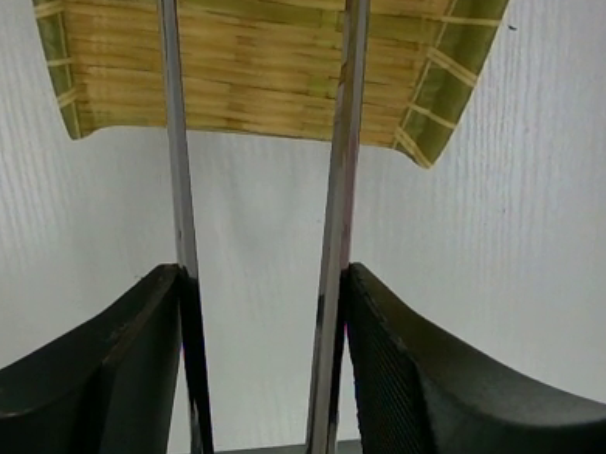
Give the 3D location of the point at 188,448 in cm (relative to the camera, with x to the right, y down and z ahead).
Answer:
(-5.4, 10.4, 28.5)

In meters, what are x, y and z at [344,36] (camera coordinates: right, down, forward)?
(0.014, -0.063, 0.198)

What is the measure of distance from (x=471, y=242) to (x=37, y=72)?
0.183 metres

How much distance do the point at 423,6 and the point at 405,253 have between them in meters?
0.101

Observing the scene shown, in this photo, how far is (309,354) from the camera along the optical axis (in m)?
0.269

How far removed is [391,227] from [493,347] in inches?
2.96

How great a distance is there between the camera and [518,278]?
0.859 feet

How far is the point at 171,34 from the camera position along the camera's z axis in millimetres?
192

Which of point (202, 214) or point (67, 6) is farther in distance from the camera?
point (202, 214)

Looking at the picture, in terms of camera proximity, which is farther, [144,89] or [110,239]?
[110,239]

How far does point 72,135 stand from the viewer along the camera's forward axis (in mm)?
196

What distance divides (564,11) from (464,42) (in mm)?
57

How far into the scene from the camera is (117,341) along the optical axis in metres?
0.095

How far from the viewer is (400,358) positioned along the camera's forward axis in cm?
9.3

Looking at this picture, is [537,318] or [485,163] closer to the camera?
[485,163]

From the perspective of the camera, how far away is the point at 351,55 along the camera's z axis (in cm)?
19.9

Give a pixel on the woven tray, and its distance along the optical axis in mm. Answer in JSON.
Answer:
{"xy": [264, 16], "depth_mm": 197}

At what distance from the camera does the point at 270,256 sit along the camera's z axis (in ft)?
0.821
